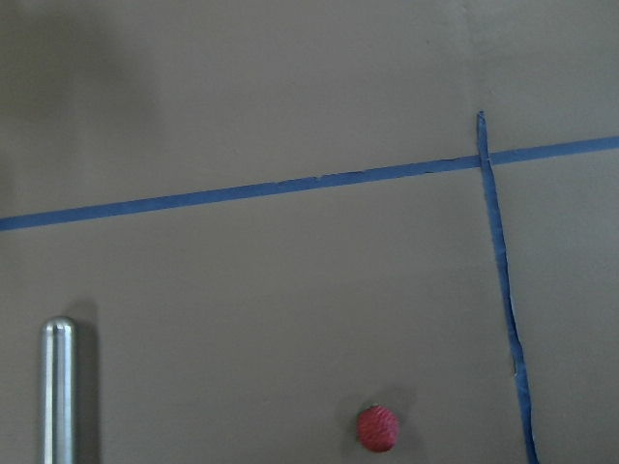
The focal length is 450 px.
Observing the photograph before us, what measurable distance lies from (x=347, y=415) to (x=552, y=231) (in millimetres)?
215

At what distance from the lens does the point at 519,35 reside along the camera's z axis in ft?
1.205

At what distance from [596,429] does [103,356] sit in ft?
1.241

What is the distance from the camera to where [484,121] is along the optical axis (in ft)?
1.181

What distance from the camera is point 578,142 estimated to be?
0.362 metres

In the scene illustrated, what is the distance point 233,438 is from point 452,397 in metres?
0.167

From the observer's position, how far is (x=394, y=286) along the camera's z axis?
1.139 ft

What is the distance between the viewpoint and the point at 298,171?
0.351 m

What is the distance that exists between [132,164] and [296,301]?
0.164m

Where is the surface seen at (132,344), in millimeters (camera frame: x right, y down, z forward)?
(-133, 82, 336)

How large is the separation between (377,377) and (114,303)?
0.206 meters

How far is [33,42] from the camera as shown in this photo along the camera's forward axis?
34.9 cm

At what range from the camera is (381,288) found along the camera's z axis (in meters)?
0.347

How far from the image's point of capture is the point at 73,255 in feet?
1.113

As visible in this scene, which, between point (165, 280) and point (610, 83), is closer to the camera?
point (165, 280)

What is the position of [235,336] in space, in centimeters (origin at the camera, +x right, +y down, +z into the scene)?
(-5.6, 7.7, 34.0)

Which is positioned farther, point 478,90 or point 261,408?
point 478,90

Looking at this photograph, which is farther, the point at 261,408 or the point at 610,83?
the point at 610,83

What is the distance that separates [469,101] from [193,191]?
23.0 centimetres

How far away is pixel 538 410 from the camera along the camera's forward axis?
34.4 cm

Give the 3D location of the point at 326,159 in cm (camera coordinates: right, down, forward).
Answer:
(1.3, -5.9, 35.3)
